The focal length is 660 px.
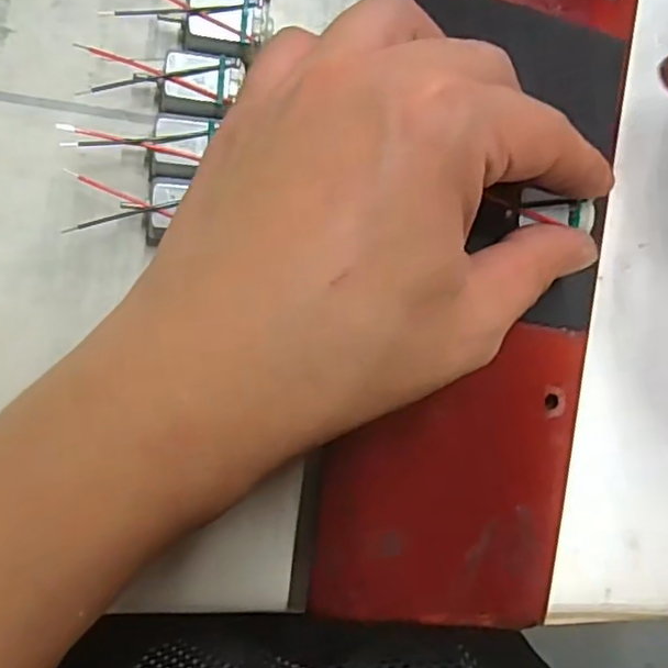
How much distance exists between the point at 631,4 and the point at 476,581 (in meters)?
0.201

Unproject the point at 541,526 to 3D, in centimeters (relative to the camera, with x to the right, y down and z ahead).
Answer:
(6.9, 6.4, 22.8)

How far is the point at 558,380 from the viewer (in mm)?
227

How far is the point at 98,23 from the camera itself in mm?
202

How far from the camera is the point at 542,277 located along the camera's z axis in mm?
189

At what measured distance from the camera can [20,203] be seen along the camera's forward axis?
0.199 metres

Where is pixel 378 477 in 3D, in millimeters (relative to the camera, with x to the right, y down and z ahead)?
(14, 45, 213)

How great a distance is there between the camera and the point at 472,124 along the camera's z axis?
0.451 feet

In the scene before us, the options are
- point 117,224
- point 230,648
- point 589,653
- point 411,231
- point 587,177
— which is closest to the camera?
point 411,231

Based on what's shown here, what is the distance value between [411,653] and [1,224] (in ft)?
0.768

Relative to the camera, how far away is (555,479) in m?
0.229

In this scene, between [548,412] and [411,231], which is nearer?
[411,231]

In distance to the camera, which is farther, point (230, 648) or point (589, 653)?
point (589, 653)

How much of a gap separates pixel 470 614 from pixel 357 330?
0.431ft

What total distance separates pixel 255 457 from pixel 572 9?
0.597ft

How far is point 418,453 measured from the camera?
216 millimetres

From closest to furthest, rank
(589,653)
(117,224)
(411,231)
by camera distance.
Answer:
(411,231) → (117,224) → (589,653)

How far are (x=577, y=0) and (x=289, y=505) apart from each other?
19.6cm

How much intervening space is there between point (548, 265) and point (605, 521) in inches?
4.90

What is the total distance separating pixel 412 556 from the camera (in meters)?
0.216

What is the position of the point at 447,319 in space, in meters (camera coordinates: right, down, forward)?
(0.026, -0.004, 0.153)

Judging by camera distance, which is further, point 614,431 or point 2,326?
point 614,431

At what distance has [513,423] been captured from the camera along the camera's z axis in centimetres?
22.3
